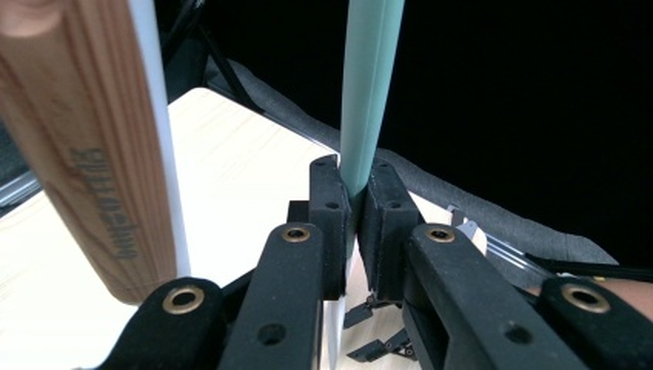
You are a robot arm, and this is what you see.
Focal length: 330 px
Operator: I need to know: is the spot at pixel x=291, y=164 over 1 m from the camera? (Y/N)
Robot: N
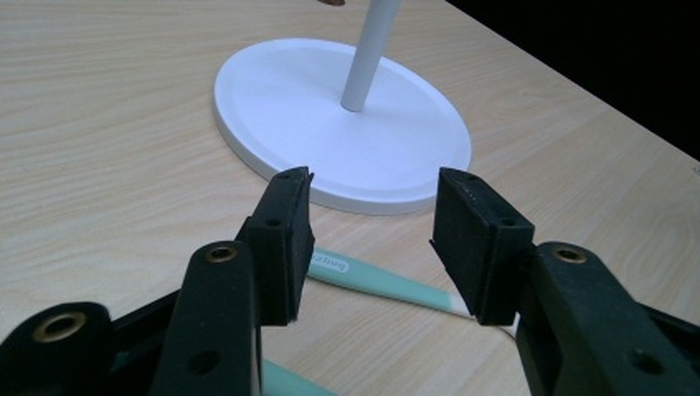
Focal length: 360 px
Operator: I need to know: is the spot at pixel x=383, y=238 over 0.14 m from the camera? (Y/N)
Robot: Y
